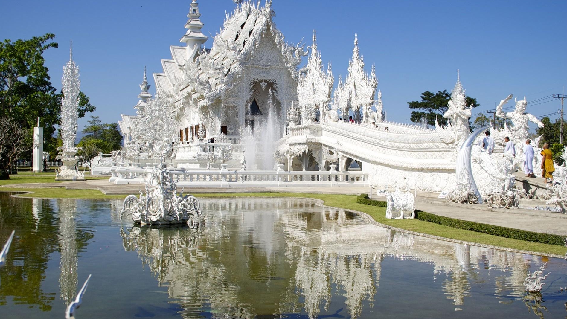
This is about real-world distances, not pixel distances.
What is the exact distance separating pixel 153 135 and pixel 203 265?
1501 inches

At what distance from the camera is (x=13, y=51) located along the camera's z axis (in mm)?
38643

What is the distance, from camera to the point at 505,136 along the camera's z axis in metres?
16.8

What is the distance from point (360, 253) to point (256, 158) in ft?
76.0

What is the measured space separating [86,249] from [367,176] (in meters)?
17.0

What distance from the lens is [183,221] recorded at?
1070cm

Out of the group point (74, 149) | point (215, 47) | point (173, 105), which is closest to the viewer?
point (74, 149)

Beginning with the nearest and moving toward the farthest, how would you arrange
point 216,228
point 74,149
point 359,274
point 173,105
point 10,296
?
point 10,296, point 359,274, point 216,228, point 74,149, point 173,105

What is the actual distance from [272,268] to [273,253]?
37.2 inches

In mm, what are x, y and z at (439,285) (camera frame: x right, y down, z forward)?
(1945, 1577, 6085)

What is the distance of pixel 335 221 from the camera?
11586 mm

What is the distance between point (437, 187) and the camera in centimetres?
1846

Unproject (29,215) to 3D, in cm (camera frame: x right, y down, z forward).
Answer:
(-618, 137, 1186)

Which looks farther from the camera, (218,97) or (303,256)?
(218,97)

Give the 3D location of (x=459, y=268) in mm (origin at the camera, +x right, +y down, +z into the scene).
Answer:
(2513, 1550, 6952)

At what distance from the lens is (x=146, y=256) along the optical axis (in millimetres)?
7633

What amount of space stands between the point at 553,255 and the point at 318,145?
19.0m

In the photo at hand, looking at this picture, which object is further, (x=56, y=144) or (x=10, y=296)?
(x=56, y=144)

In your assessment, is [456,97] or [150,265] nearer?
[150,265]

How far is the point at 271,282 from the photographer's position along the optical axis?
6.22 meters

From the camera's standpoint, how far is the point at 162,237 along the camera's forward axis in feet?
30.0

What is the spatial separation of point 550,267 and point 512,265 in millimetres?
491

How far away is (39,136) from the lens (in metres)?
39.0
